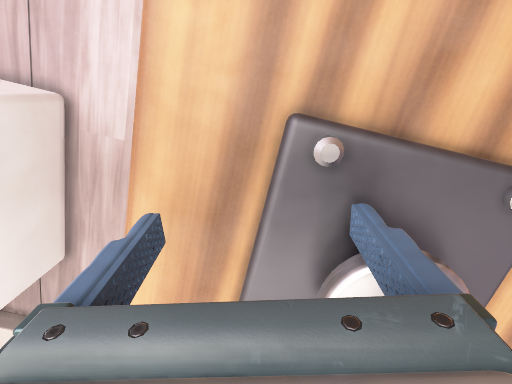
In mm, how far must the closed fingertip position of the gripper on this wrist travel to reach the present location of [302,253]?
38

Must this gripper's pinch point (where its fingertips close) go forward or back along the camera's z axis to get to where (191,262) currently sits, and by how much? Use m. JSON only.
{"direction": "forward", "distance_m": 0.034}

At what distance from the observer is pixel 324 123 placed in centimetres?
15.1

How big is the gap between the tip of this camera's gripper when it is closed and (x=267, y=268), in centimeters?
3.7

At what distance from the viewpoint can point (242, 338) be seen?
0.06m

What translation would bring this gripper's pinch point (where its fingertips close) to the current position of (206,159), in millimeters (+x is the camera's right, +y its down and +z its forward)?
(-30, -38, 9)

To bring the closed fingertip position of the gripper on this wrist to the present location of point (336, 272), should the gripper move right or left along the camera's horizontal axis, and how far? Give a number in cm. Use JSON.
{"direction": "right", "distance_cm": 4.3}

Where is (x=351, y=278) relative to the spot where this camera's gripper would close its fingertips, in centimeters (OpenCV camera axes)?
(4.8, 2.5, -2.2)

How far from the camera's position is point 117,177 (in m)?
1.04

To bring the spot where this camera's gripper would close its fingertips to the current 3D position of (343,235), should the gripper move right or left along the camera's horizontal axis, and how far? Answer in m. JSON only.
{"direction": "right", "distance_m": 0.053}

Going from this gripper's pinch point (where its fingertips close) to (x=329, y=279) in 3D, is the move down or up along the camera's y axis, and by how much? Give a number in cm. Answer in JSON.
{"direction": "down", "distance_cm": 2.9}

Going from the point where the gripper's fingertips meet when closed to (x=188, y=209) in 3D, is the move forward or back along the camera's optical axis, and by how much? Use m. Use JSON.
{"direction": "forward", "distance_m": 0.021}

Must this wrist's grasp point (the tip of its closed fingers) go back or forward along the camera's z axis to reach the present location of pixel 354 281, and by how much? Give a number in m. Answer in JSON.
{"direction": "back", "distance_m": 0.022}

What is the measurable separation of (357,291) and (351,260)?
0.050ft

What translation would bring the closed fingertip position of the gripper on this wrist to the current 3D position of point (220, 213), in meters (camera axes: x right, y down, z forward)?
(-0.023, -0.004, 0.020)

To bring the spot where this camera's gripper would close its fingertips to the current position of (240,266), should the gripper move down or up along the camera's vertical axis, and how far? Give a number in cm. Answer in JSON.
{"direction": "down", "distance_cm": 3.3}

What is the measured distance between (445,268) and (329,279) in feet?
0.18

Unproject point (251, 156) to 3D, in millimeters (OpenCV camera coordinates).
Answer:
(-3, -21, 169)

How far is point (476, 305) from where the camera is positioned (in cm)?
8.3

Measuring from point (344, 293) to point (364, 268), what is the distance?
0.055 feet
